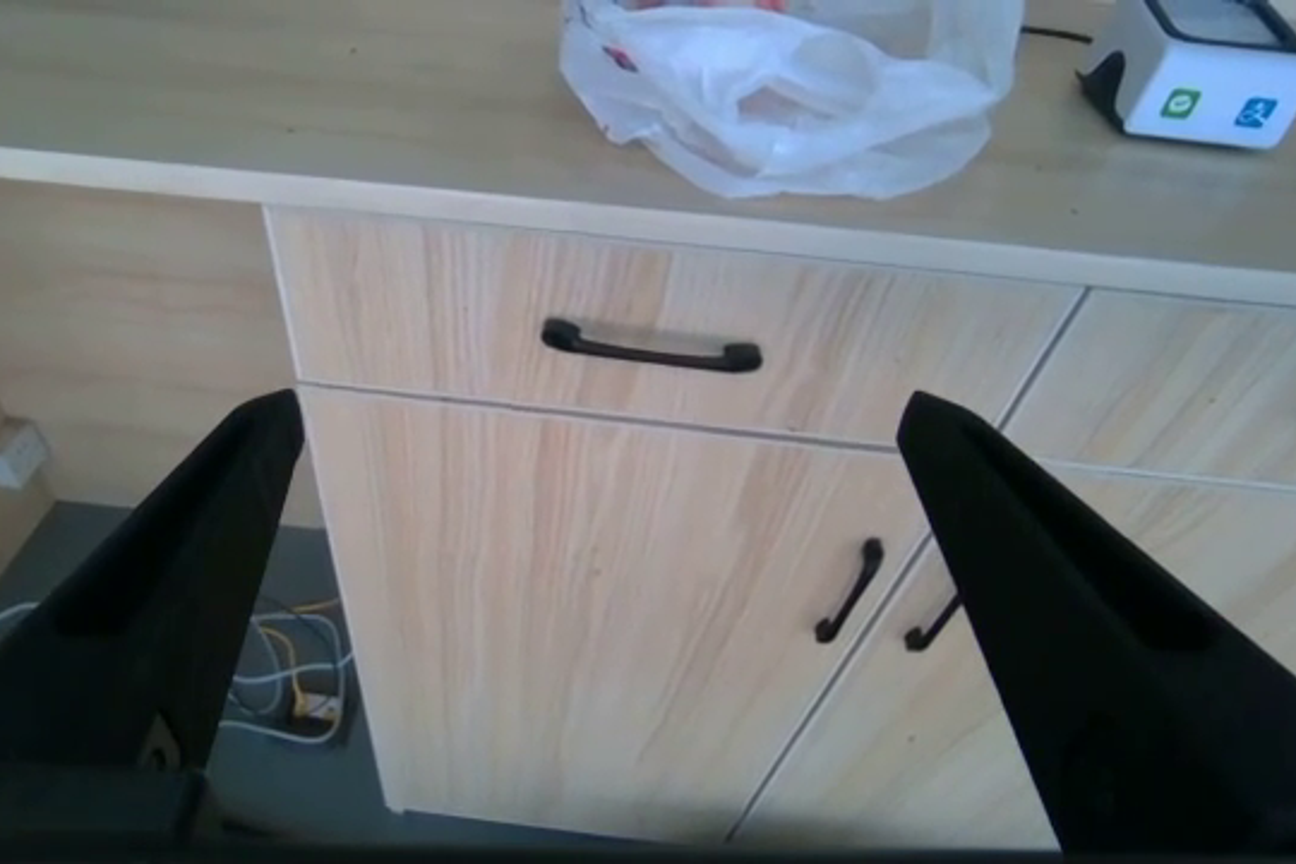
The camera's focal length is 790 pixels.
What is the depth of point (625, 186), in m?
0.415
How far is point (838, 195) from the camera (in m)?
0.412
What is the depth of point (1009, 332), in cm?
43.1
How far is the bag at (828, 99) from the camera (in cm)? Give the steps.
Real span ≈ 21.1 cm
Opposite edges: (582, 99), (999, 99)
Apparent span = 999 - 582 = 417 px
Depth = focal length × real span / apparent span = 790 × 21.1 / 417 = 40.0 cm
